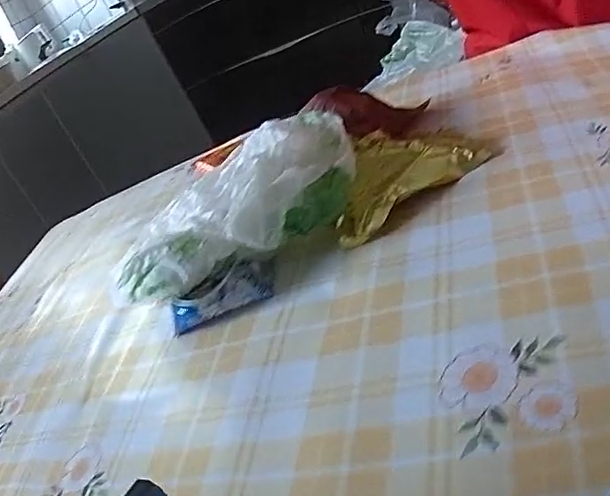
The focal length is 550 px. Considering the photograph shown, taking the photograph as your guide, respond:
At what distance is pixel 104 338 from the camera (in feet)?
1.52

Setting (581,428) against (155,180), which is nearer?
(581,428)

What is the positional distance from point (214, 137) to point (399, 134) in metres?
1.94

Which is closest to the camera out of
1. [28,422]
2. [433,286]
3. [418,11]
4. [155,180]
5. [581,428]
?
[581,428]

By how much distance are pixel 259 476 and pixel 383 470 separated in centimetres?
6.8

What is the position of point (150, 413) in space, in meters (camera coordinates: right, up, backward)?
(-0.105, -0.106, -0.344)

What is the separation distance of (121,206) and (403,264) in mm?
547

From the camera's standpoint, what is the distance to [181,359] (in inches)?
14.77

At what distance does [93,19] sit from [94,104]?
0.81 meters

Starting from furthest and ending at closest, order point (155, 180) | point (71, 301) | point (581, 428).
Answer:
point (155, 180) → point (71, 301) → point (581, 428)

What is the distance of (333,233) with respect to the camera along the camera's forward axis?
1.363 feet

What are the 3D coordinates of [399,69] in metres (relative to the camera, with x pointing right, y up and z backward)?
(0.213, 0.433, -1.258)

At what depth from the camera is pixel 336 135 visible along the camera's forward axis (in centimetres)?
40.7

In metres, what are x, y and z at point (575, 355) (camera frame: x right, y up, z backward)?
(0.125, -0.047, -0.228)

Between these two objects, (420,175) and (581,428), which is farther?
(420,175)

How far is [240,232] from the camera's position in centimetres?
35.6

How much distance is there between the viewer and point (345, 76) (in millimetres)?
2085

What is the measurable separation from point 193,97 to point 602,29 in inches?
75.86

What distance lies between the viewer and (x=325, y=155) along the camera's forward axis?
15.38 inches

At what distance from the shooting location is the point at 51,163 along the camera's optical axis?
1842mm

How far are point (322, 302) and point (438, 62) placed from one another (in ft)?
3.30

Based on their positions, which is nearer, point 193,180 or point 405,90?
point 405,90

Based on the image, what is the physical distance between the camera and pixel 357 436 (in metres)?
0.25
